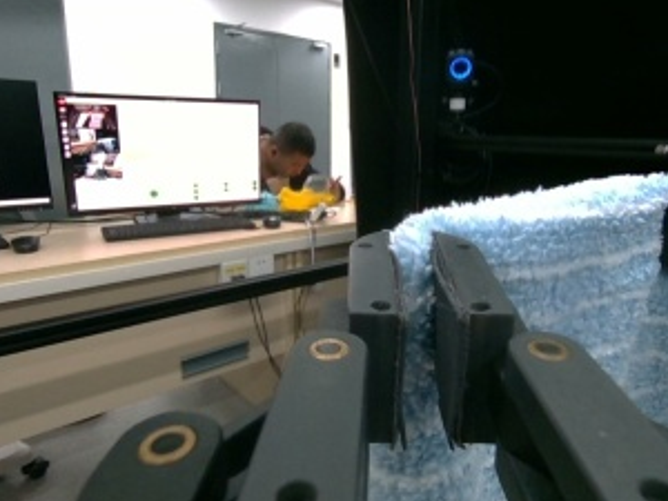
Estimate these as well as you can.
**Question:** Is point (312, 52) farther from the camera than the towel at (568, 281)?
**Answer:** Yes

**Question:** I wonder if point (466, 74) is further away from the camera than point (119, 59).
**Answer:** No

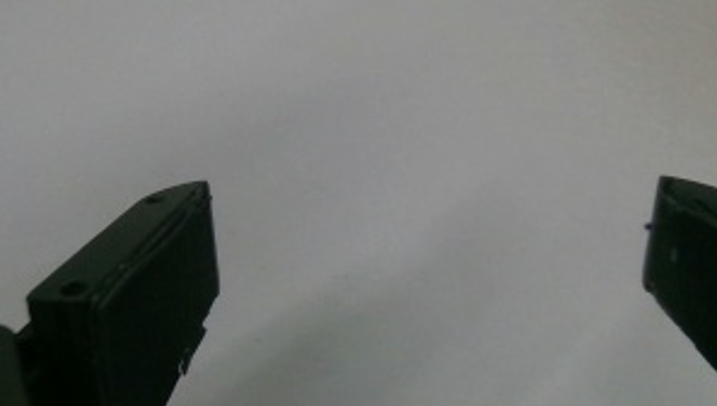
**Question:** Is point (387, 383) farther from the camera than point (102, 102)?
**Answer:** No

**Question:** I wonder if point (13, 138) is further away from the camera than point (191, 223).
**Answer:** Yes

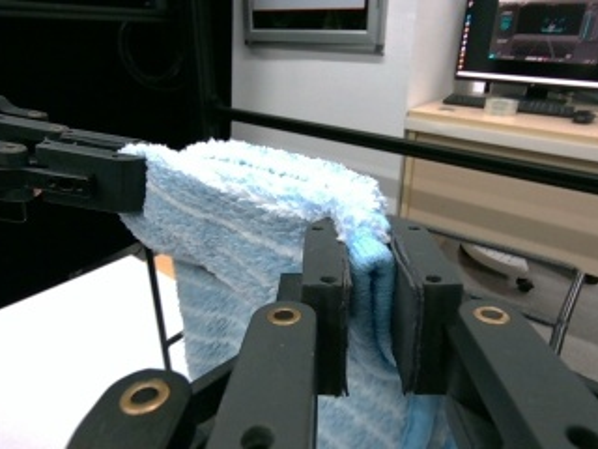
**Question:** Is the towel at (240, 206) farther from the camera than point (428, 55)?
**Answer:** No

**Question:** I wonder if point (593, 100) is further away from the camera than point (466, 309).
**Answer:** Yes

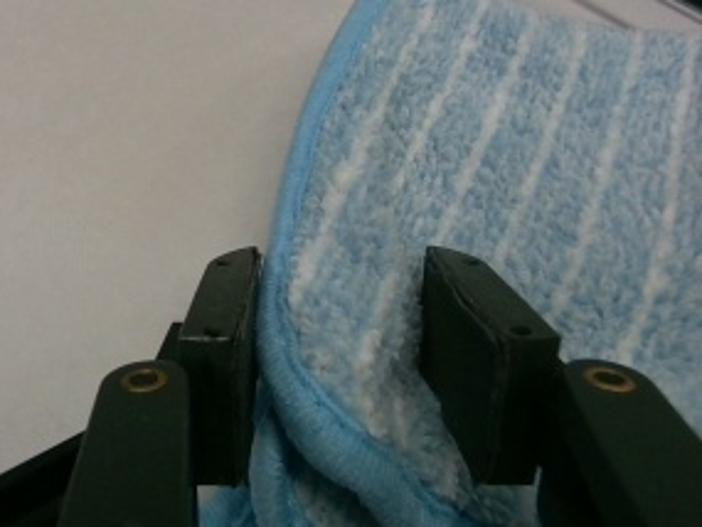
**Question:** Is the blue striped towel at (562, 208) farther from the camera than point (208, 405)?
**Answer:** Yes

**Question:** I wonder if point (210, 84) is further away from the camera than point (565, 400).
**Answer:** Yes

